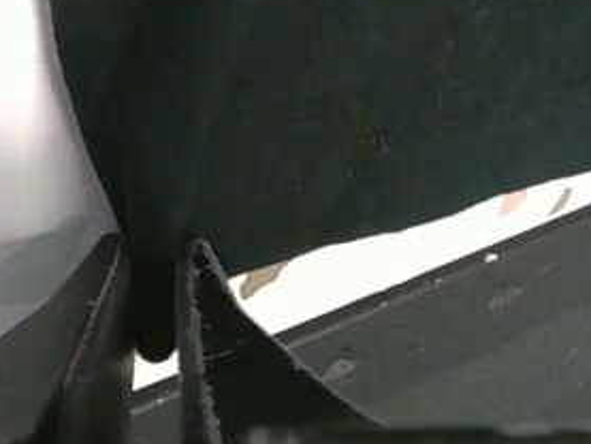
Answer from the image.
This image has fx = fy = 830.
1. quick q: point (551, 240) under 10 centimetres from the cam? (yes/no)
No.
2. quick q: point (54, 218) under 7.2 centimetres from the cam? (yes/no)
No.
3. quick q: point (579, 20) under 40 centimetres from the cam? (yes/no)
Yes.
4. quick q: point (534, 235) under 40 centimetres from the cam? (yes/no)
Yes.
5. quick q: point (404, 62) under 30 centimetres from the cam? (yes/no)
Yes.
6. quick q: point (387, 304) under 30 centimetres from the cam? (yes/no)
Yes.
